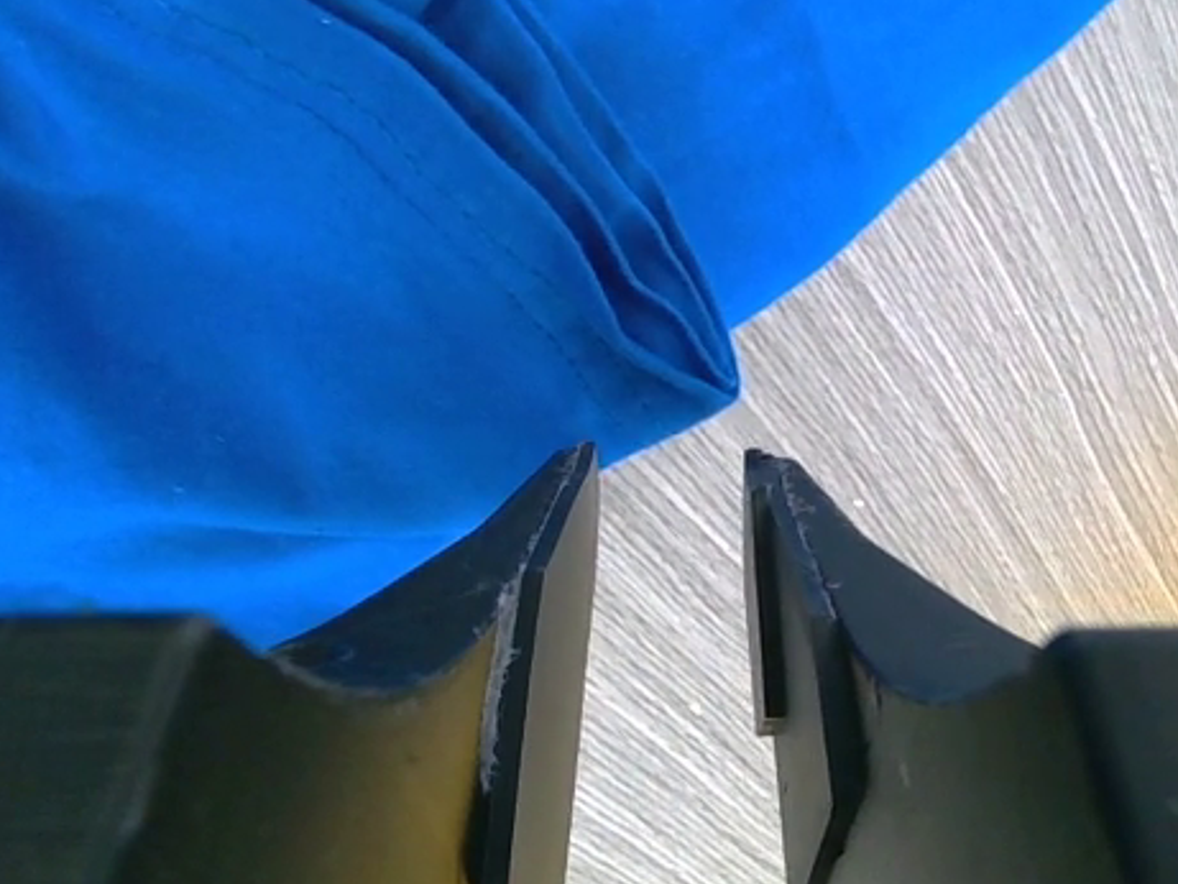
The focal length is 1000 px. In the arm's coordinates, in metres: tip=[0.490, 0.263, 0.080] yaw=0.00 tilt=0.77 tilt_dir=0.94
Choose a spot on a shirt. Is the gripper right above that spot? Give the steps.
Shirt: pixel (180, 200)
Where the gripper would land: (611, 427)
Error right in the picture ≈ -0.060 m
Error up in the picture ≈ 0.041 m
Picture right, in the arm's axes = (cos(yaw), sin(yaw)) = (cos(0.00), sin(0.00)) = (1.000, 0.000)
Picture up, in the arm's axes = (-sin(yaw), cos(yaw)) = (0.000, 1.000)
Move = error right * picture right + error up * picture up = -0.060 * (1.000, 0.000) + 0.041 * (0.000, 1.000) = (-0.060, 0.041) m
New position = tip + move = (0.490, 0.263) + (-0.060, 0.041) = (0.430, 0.304) m
Distance to move = sqrt((-0.060)^2 + 0.041^2) = 0.073 m
Lined up (within 0.02 m)? 0.073 >= 0.02, so no
